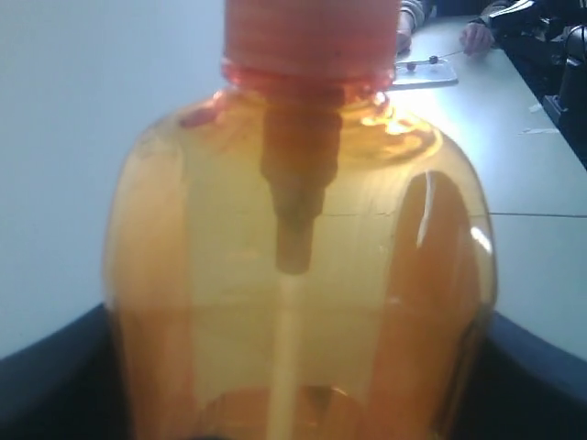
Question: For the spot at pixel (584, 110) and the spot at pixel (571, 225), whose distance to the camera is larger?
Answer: the spot at pixel (584, 110)

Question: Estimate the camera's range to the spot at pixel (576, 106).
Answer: 90.0 cm

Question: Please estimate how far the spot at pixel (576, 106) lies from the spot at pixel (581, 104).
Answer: 0.9 cm

